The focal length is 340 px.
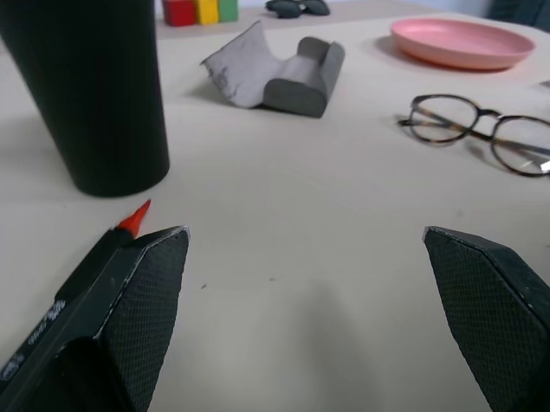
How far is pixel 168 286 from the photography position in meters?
0.084

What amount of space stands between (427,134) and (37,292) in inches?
11.42

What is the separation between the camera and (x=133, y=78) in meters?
0.174

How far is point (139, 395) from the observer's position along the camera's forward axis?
65mm

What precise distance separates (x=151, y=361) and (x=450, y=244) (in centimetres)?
7.6

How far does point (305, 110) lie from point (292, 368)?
233 millimetres

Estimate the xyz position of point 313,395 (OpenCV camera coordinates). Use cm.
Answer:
(1.4, 6.8, 12.2)

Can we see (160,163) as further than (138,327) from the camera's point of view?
Yes

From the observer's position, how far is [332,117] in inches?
12.18

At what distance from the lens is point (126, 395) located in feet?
0.199

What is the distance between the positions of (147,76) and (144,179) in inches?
2.38

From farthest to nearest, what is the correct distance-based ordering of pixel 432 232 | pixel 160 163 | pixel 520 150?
1. pixel 520 150
2. pixel 160 163
3. pixel 432 232

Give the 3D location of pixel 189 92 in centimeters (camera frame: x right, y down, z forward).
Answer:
(-8.5, -11.3, 34.1)

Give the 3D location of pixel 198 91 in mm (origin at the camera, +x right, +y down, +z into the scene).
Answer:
(-76, -115, 344)

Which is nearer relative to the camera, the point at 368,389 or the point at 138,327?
the point at 138,327

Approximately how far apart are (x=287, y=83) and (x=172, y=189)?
14.9cm

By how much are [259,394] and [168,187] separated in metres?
0.141

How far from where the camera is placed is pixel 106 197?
0.208 metres

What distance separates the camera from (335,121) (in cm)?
30.4

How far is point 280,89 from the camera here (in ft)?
1.002

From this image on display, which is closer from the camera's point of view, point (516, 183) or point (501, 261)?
point (501, 261)

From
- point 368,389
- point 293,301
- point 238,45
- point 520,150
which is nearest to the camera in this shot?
point 368,389

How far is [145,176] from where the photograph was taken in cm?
20.9
